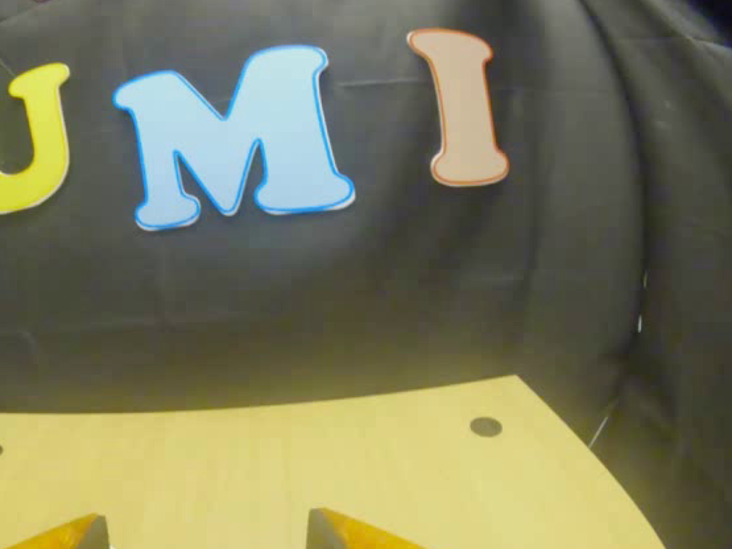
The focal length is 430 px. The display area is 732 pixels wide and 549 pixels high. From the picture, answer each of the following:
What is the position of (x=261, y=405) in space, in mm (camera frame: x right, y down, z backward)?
(-158, 232, -640)

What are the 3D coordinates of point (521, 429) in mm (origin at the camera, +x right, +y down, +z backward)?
(253, 236, -595)

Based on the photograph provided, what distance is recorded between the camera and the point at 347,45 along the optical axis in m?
0.556

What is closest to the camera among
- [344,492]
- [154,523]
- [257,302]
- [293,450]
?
[154,523]

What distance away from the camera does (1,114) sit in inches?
18.88

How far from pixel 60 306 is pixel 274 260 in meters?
0.360

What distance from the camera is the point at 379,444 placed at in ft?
1.833

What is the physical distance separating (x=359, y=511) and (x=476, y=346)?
0.383 meters

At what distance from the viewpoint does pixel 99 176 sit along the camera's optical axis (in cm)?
53.6

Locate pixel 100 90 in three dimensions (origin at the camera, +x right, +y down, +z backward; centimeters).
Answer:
(-34.2, -33.4, -50.8)

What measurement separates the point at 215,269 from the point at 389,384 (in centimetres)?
34.6

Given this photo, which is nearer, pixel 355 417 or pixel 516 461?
pixel 516 461

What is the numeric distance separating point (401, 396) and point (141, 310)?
44.6 centimetres

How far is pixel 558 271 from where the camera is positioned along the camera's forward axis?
70.5cm

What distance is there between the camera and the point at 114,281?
0.575 meters

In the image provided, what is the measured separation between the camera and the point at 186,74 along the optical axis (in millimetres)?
527

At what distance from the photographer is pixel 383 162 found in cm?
60.5

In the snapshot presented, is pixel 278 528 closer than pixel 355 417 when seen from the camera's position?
Yes

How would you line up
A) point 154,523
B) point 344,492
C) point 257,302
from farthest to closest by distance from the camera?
point 257,302 > point 344,492 > point 154,523

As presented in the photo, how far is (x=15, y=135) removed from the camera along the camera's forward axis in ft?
1.620

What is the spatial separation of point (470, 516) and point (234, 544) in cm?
26.9

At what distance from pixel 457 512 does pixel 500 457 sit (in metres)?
0.132

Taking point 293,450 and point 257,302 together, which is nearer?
point 293,450
